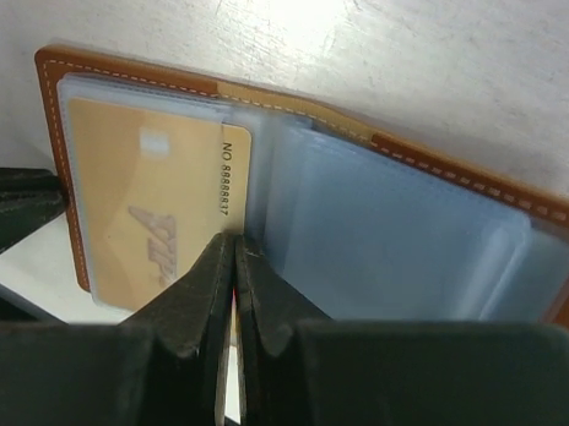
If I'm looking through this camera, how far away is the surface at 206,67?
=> ~4.9 in
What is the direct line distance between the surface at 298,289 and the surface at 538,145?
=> ~3.0 in
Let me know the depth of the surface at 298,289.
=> ~5.9 in
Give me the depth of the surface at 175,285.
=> ~3.9 in
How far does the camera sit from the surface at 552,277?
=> ~4.8 in
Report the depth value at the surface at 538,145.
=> ~4.4 in
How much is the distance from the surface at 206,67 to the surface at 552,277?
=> ~4.0 in
